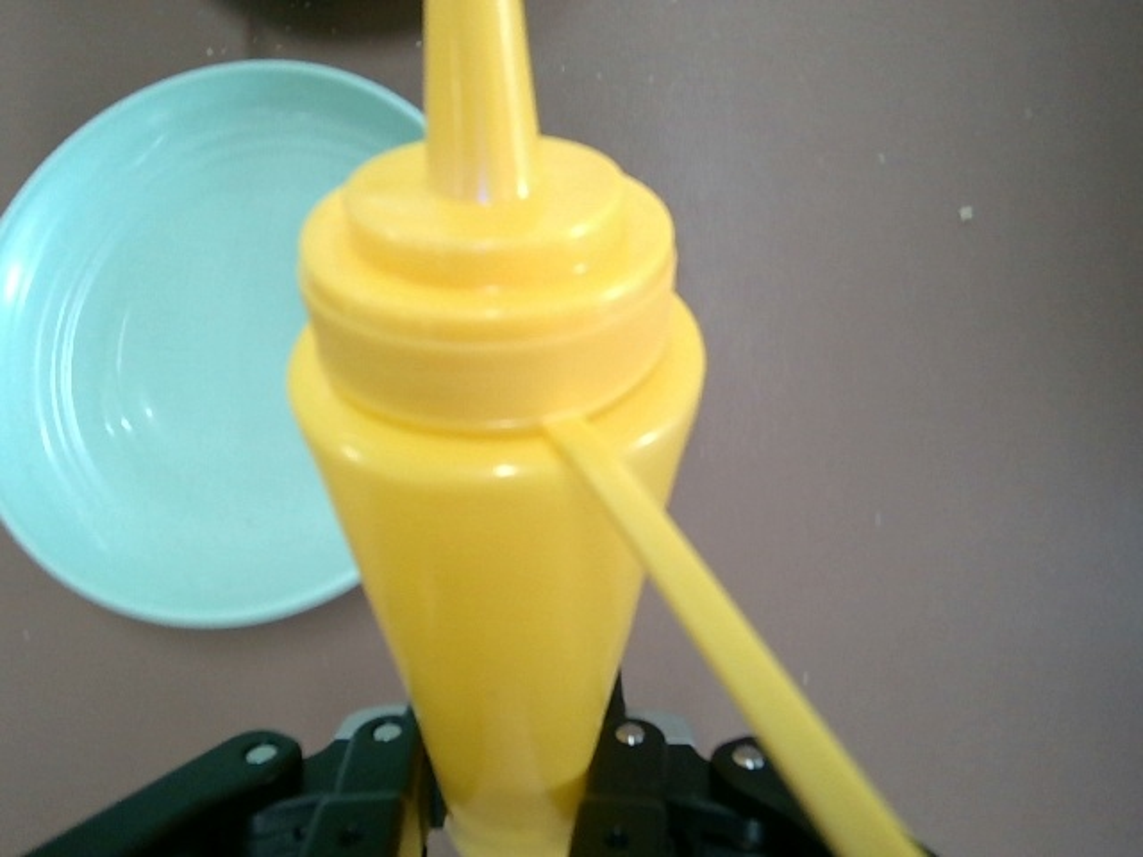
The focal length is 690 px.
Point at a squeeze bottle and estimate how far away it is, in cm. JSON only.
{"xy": [490, 295], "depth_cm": 6.0}
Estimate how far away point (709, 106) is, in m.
0.258
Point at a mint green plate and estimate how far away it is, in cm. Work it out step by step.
Position in the image: (161, 486)
Edges: (146, 619), (227, 64)
Apparent span = √((227 - 146)² + (619 - 64)²) = 561 px
True span ≈ 19.6 cm
Distance = focal length · true span / apparent span = 690 · 19.6 / 561 = 24.1 cm
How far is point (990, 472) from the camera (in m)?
0.228
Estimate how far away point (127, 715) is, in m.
0.242
